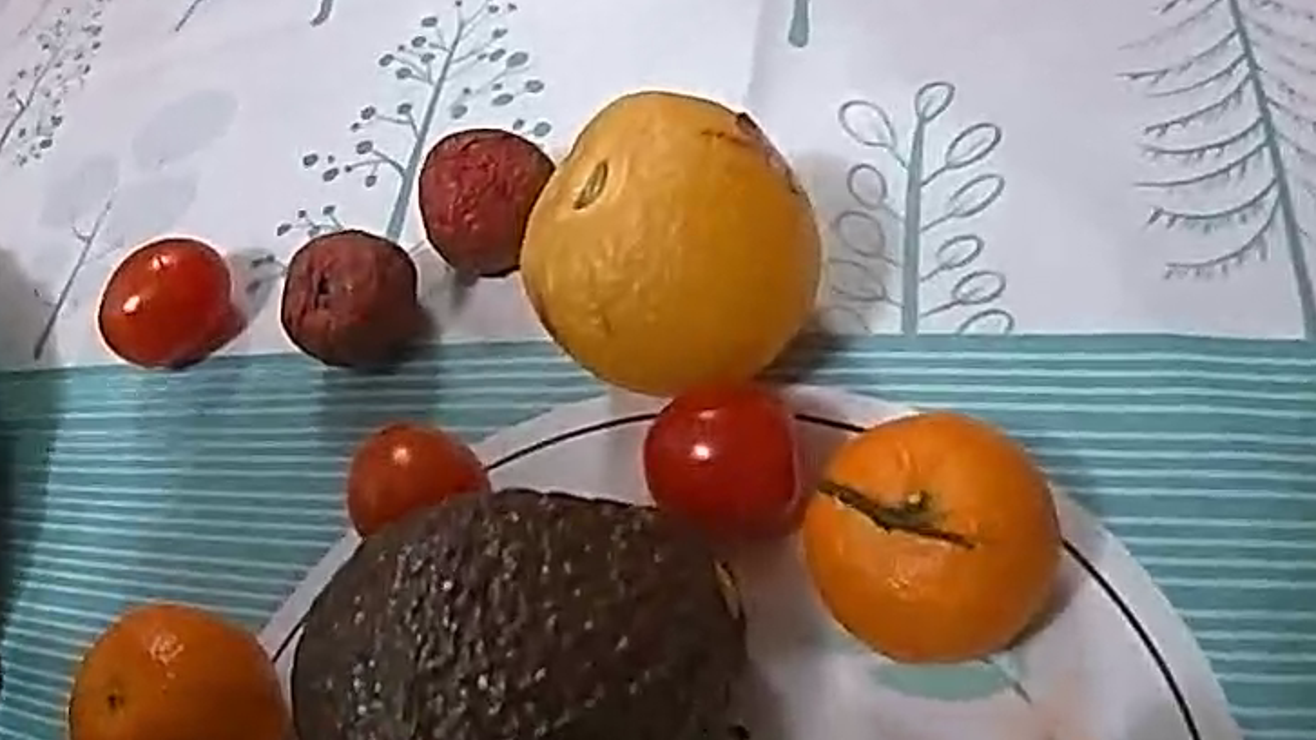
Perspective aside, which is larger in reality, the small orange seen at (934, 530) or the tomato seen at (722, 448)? small orange
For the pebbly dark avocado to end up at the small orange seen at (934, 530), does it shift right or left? right
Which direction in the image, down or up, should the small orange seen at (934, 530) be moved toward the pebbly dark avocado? down
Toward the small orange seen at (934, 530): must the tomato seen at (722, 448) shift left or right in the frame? right
